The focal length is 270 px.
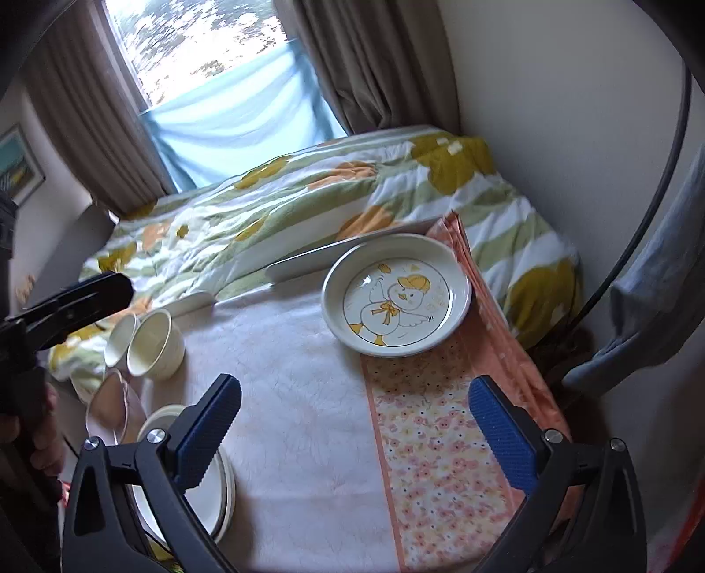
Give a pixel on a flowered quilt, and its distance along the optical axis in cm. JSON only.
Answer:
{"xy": [308, 198], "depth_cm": 68.1}

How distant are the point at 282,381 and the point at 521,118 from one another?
962 mm

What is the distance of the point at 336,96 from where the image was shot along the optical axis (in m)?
1.029

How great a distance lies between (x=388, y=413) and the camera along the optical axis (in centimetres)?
25.8

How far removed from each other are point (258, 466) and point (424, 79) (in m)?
1.387

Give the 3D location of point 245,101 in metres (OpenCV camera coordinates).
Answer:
(-0.559, -1.029, 1.034)

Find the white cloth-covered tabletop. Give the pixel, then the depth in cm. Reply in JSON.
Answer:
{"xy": [299, 388], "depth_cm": 29.5}

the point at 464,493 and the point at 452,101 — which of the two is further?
the point at 452,101

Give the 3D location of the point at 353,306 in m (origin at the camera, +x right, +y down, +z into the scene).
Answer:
(0.000, 0.006, 0.343)

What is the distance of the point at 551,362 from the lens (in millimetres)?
587

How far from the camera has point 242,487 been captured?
234mm

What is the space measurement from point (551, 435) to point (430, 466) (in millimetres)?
195

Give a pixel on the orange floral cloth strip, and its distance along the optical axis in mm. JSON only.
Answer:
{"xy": [440, 449], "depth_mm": 223}

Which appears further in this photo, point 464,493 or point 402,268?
point 402,268

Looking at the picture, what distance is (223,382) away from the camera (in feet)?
0.310

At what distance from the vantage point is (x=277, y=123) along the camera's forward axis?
1.169 metres

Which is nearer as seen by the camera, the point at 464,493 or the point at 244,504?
the point at 464,493

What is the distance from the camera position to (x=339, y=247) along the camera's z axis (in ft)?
1.209

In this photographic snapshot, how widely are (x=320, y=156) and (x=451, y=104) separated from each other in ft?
2.238

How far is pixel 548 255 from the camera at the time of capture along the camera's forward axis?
0.485m

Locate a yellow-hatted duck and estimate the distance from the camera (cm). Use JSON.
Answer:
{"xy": [396, 295], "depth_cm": 33.7}
